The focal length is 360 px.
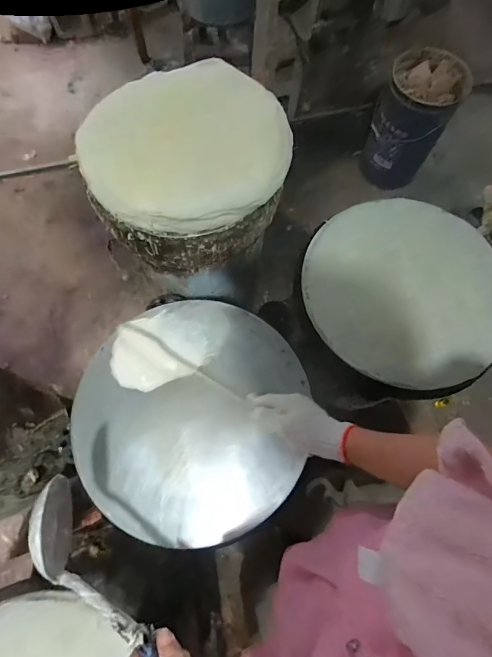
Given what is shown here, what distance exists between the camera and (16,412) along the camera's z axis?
742 mm

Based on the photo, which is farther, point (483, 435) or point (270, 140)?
point (483, 435)

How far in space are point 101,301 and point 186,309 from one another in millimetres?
972

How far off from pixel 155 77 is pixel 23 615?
3.058ft

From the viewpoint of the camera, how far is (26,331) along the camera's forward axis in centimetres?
143.8

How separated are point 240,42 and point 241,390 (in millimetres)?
2000

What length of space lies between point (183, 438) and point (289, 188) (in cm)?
135.1

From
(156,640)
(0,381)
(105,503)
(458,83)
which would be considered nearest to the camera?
(156,640)

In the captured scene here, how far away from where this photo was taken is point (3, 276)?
151.0 centimetres

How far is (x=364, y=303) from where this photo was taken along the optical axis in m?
0.656

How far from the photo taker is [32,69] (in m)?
1.833

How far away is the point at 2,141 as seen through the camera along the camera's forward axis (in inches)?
67.04

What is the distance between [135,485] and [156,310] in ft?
0.969

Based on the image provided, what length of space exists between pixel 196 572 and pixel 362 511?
58.2 centimetres

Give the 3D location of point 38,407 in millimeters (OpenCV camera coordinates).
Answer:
(-479, 182, 836)

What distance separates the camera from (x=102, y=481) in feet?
1.830

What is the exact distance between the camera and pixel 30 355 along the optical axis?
1416mm

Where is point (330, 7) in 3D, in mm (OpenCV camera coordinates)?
(383, -1455, 1647)

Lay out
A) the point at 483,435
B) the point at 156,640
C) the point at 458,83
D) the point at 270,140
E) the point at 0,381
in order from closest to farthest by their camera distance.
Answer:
the point at 156,640
the point at 270,140
the point at 0,381
the point at 458,83
the point at 483,435

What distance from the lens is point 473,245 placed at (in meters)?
0.677

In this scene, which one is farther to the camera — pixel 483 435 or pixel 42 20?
pixel 42 20

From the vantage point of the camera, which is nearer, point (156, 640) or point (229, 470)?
point (156, 640)

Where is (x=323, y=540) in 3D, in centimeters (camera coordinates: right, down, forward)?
(10.2, 27.9, 47.8)
